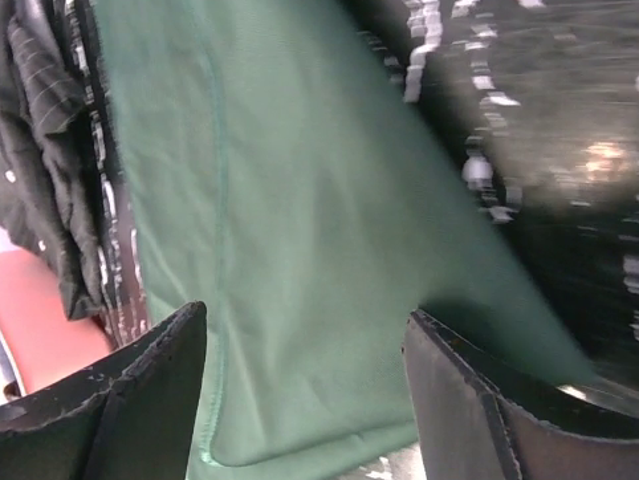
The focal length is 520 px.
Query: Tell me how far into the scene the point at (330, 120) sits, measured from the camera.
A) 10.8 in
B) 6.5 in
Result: B)
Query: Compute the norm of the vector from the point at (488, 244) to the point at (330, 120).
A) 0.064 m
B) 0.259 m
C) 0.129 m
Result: A)
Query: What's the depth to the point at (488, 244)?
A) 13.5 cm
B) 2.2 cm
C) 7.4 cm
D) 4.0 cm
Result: A)
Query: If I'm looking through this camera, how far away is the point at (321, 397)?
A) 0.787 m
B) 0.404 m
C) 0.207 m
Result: C)
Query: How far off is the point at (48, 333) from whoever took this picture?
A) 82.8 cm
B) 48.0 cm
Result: B)
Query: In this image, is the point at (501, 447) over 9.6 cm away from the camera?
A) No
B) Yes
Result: A)
